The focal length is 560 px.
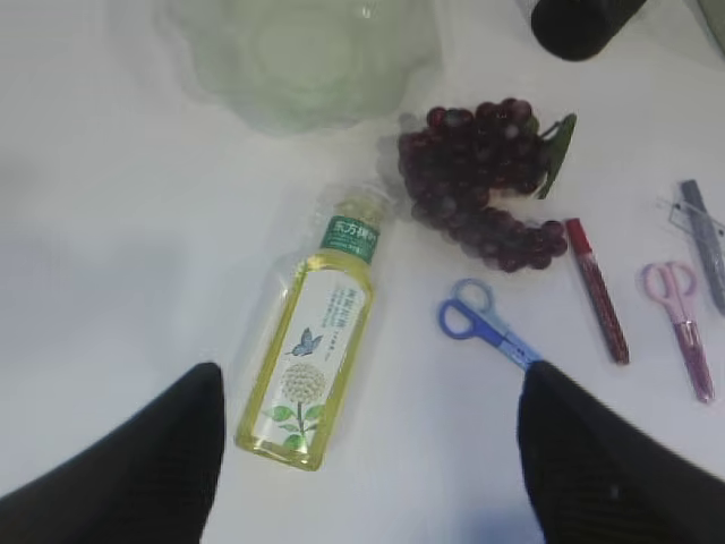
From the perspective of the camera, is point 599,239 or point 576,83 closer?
point 599,239

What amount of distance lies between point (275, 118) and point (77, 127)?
0.517 ft

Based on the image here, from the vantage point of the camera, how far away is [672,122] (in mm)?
550

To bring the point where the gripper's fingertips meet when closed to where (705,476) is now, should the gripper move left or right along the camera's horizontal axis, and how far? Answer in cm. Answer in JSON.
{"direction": "right", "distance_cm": 4.5}

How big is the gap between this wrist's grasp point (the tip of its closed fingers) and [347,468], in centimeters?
32.0

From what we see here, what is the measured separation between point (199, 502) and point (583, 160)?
49.9cm

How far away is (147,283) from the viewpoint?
42.5 centimetres

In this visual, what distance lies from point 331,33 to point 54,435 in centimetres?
39.8

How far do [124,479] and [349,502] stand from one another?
367 mm

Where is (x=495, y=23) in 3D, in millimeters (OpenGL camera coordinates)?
(131, 227, -553)

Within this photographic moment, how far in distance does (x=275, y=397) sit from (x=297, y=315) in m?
0.055

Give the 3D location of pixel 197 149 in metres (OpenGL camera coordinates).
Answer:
(-0.137, 0.086, -0.463)

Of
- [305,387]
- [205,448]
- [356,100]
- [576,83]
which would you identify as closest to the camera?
[205,448]

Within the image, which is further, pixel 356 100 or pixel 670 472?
pixel 356 100

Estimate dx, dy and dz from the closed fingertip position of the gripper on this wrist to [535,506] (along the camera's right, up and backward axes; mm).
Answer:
(32, -18, 9)

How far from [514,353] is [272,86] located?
1.005ft

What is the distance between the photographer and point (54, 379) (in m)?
0.396

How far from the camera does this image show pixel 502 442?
439mm

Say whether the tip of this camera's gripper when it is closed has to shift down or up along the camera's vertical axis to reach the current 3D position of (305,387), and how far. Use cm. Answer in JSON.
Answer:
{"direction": "down", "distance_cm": 5.5}

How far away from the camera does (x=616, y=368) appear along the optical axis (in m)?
0.470

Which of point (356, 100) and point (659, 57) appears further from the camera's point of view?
point (659, 57)

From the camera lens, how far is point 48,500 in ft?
0.226

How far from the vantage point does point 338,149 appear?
484 mm

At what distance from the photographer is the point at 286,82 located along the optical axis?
49.4 centimetres

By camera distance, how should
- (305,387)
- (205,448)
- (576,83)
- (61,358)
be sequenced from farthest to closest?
(576,83), (61,358), (305,387), (205,448)

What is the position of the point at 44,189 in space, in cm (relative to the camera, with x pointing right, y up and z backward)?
(-24.4, 4.9, -43.2)

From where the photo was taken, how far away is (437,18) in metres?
0.543
